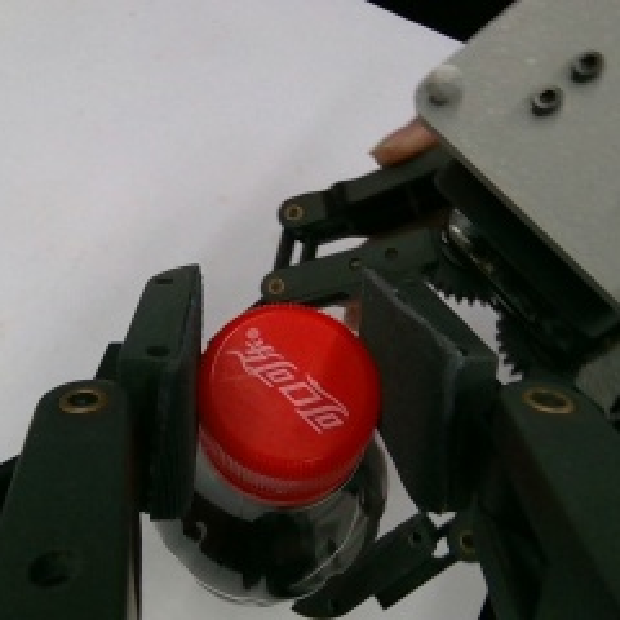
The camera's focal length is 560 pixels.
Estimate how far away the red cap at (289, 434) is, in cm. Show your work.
Real span ≈ 3.5 cm
Opposite edges: (289, 306), (289, 505)
Span in pixels = 505 − 306 = 199 px
Depth = focal length × real span ÷ span in pixels = 560 × 3.5 ÷ 199 = 9.8 cm
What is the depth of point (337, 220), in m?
0.167
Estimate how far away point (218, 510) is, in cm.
12.2
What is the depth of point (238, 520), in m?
0.120
